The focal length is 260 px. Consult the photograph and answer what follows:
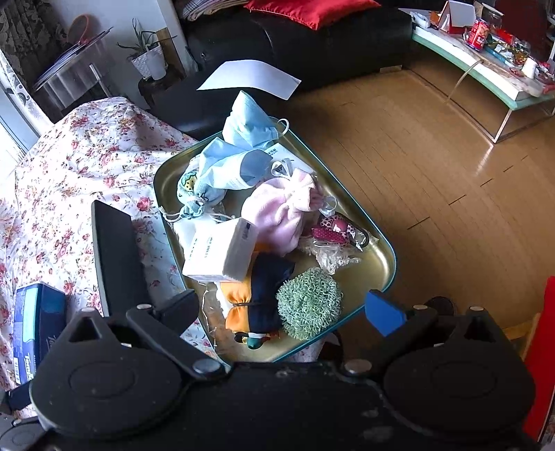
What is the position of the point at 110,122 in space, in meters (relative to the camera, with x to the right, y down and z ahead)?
(-0.384, -0.238, 0.448)

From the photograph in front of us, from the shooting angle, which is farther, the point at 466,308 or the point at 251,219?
the point at 466,308

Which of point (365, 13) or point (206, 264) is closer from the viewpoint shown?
point (206, 264)

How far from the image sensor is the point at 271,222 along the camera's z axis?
0.745 ft

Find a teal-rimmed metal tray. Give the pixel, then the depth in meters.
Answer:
(386, 257), 0.245 meters

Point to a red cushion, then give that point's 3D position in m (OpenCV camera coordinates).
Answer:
[312,9], at (0.103, -0.767, 0.653)

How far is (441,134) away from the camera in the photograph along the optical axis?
2.605ft

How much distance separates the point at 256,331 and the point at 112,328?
0.138 metres

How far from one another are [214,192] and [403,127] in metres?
0.827

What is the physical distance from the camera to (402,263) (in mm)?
608

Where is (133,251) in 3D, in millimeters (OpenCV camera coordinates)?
(-176, 26, 269)

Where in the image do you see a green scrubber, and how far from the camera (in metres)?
(309, 303), 0.204 metres

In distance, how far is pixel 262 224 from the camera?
0.745ft

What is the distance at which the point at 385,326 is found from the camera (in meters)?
0.102

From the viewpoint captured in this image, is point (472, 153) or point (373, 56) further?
point (373, 56)

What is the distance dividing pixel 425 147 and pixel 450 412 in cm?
92.4

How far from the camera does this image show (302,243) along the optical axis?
9.70 inches

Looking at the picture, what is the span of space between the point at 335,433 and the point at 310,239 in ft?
0.677

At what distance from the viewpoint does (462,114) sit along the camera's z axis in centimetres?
83.5

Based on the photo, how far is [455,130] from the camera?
798 millimetres

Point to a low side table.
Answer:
(485, 73)

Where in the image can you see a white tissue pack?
(222, 255)

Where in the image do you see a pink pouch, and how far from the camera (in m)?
[277, 212], 0.227 m
